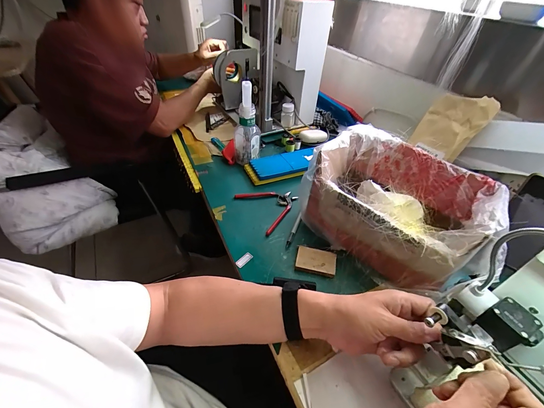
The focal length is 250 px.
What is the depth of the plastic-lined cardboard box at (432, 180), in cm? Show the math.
Edges: (306, 171), (490, 253)
Real size parallel to the image plane ≈ 36.5 cm
Size in the image = √((490 − 306)² + (253 − 171)²) = 201 px
Depth = focal length × real size ÷ size in the image = 250 × 36.5 ÷ 201 = 45.4 cm
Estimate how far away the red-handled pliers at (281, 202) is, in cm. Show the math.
Edges: (233, 198), (297, 198)
Real size parallel to the image plane ≈ 14.6 cm
Size in the image = 297 − 233 = 64 px
Depth = focal length × real size ÷ size in the image = 250 × 14.6 ÷ 64 = 57.0 cm
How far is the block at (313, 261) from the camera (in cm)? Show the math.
Edges: (296, 257), (335, 265)
Real size parallel to the image plane ≈ 7.6 cm
Size in the image = √((335 − 296)² + (265 − 257)²) = 40 px
Depth = focal length × real size ÷ size in the image = 250 × 7.6 ÷ 40 = 47.5 cm
